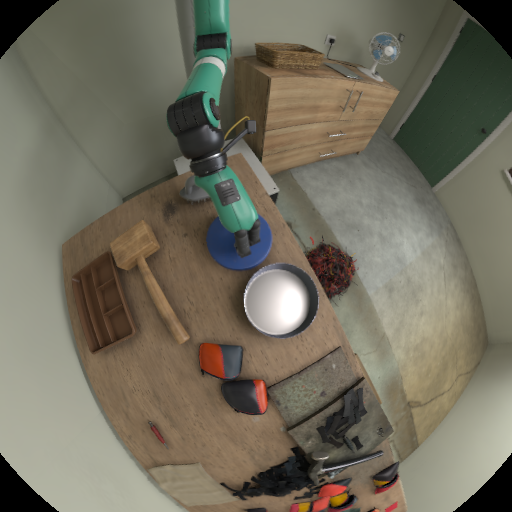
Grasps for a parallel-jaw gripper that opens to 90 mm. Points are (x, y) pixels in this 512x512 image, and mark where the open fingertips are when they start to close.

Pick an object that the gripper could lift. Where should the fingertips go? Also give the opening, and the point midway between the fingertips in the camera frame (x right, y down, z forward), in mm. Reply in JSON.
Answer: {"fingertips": [[149, 432], [170, 438]], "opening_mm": 60, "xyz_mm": [-252, 470, 310]}

